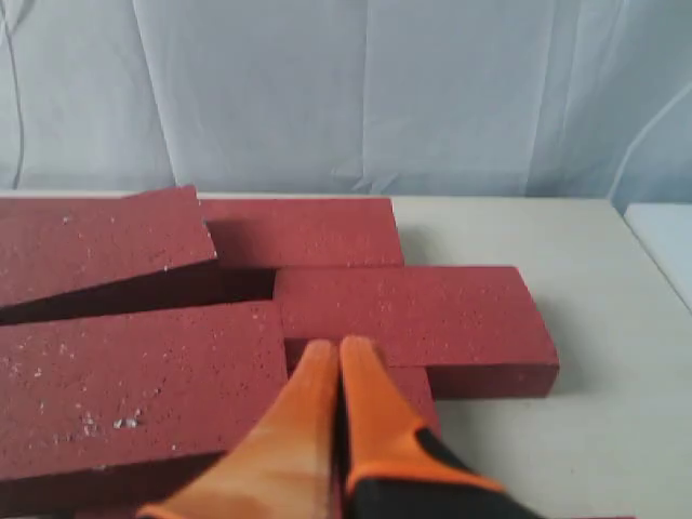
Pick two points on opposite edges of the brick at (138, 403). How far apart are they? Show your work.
Physical size ≈ 12.3 cm
Edges: (130, 315), (148, 499)
Size in the image = √((148 - 130)² + (499 - 315)²) = 185 px
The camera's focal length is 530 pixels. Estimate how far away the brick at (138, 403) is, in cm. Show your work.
Depth = focal length · physical size / size in the image = 530 · 12.3 / 185 = 35.2 cm
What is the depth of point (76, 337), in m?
0.372
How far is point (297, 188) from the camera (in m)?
0.714
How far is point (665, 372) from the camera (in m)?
0.486
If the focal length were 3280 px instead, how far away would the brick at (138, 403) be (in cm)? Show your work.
Depth = focal length · physical size / size in the image = 3280 · 12.3 / 185 = 218.1 cm
